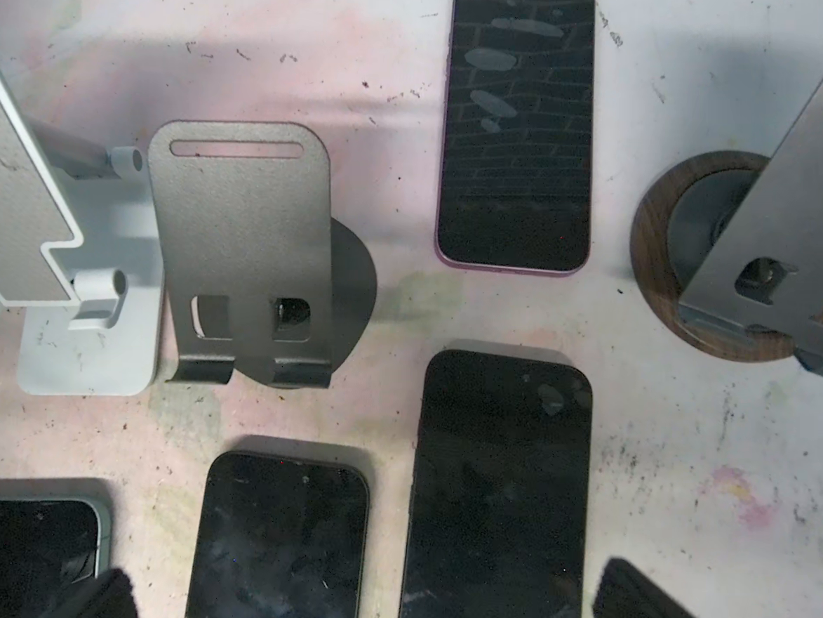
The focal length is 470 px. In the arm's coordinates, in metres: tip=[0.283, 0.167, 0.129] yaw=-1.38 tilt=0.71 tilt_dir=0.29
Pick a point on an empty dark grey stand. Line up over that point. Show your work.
Empty dark grey stand: at (245, 242)
Spot straight below the gripper: (376, 508)
Error right in the image ≈ -0.039 m
Error up in the image ≈ 0.087 m
Image right, in the arm's axes = (cos(yaw), sin(yaw)) = (cos(-1.38), sin(-1.38)) = (0.190, -0.982)
Image up, in the arm's axes = (-sin(yaw), cos(yaw)) = (0.982, 0.190)
Move = error right × image right + error up × image up = -0.039 × (0.190, -0.982) + 0.087 × (0.982, 0.190) = (0.078, 0.055) m
Target = tip + move = (0.283, 0.167) + (0.078, 0.055) = (0.361, 0.222) m
Distance to move = √(0.078² + 0.055²) = 0.095 m
Lined up to begin with (within 0.02 m)? 0.095 ≥ 0.02, so no
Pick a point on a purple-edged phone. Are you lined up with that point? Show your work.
Purple-edged phone: at (516, 124)
Spot straight below the gripper: (376, 508)
Error right in the image ≈ 0.072 m
Error up in the image ≈ 0.166 m
Image right, in the arm's axes = (cos(yaw), sin(yaw)) = (cos(-1.38), sin(-1.38)) = (0.190, -0.982)
Image up, in the arm's axes = (-sin(yaw), cos(yaw)) = (0.982, 0.190)
Move = error right × image right + error up × image up = 0.072 × (0.190, -0.982) + 0.166 × (0.982, 0.190) = (0.177, -0.039) m
Target = tip + move = (0.283, 0.167) + (0.177, -0.039) = (0.460, 0.128) m
Distance to move = √(0.177² + (-0.039)²) = 0.181 m
Lined up (within 0.02 m)? 0.181 ≥ 0.02, so no
